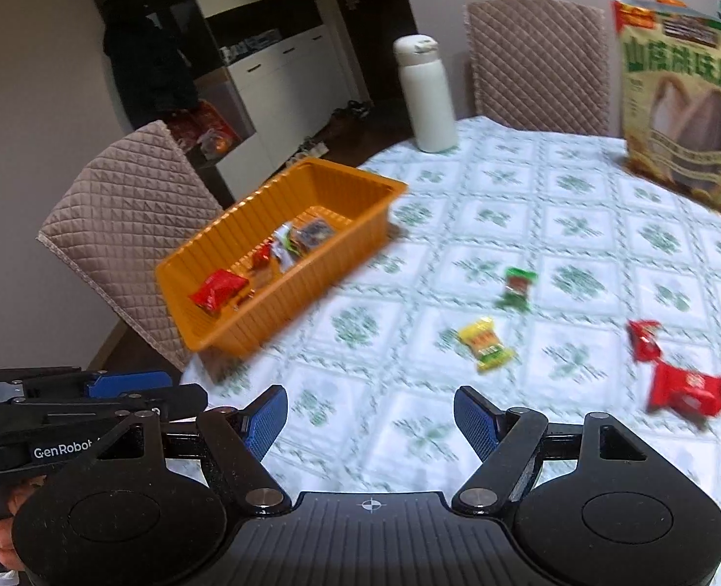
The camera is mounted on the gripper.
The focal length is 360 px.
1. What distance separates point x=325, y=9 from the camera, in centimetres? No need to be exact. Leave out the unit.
232
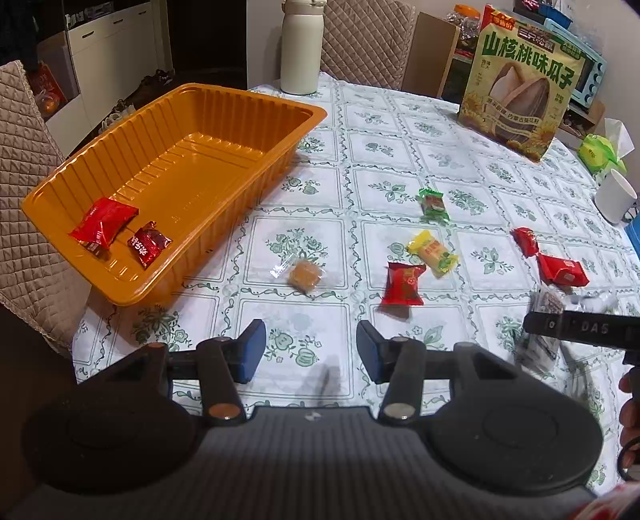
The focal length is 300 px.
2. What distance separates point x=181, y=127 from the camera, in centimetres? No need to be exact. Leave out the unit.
34
